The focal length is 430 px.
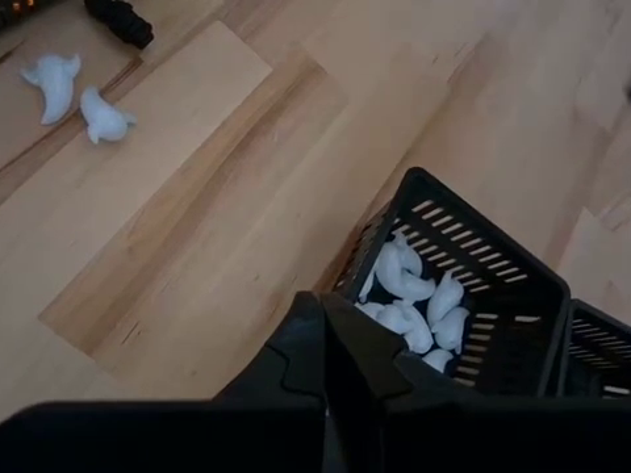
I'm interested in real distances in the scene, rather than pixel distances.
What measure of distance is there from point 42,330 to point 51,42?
0.445 ft

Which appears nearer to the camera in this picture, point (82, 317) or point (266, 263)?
point (82, 317)

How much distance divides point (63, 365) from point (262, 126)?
0.498 feet

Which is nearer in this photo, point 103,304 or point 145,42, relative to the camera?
point 103,304

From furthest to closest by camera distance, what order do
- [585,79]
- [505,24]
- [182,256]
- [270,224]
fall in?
[585,79]
[505,24]
[270,224]
[182,256]

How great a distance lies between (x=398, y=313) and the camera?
0.233m

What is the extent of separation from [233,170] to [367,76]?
0.368ft

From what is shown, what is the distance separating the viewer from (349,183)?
0.822 ft

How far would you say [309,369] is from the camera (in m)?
0.066

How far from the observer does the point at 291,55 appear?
0.824 feet

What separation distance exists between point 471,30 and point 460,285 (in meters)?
0.194

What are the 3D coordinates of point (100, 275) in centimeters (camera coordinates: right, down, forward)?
(-9.7, 1.8, 18.5)

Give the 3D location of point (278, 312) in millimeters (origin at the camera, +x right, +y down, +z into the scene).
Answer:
(-20, 39, 218)

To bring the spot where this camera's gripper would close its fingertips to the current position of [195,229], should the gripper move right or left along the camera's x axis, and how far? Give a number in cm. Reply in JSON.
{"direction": "left", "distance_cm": 6.3}

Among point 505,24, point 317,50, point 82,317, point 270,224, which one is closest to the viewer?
point 82,317

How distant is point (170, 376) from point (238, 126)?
0.431 feet

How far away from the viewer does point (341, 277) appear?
22.8 cm

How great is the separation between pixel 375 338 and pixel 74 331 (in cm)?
15.4

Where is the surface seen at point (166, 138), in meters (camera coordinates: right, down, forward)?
(-0.075, -0.049, 0.210)

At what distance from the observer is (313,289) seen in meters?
0.228

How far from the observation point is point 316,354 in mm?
72

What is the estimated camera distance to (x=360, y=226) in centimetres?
24.9

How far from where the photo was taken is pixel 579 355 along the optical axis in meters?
0.279

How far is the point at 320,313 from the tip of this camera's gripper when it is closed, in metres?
0.020

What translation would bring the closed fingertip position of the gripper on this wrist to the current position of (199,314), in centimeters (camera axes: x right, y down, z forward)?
(-5.9, 1.7, 9.1)

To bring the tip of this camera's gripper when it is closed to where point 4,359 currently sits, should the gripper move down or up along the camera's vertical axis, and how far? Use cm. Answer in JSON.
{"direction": "down", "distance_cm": 3.0}

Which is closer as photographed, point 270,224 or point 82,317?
point 82,317
